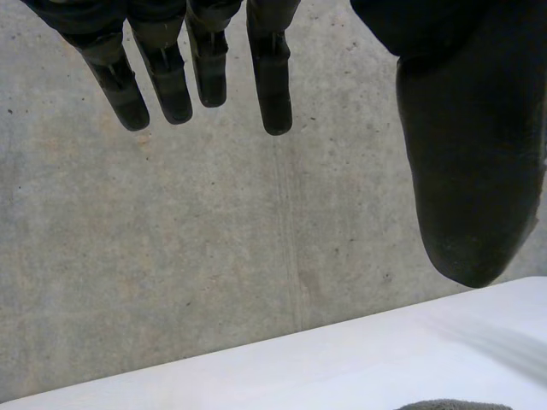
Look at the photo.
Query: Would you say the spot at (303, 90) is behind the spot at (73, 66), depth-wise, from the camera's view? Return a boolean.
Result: true
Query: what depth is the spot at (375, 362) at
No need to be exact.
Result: 555 mm
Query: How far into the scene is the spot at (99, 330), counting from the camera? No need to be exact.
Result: 583 mm
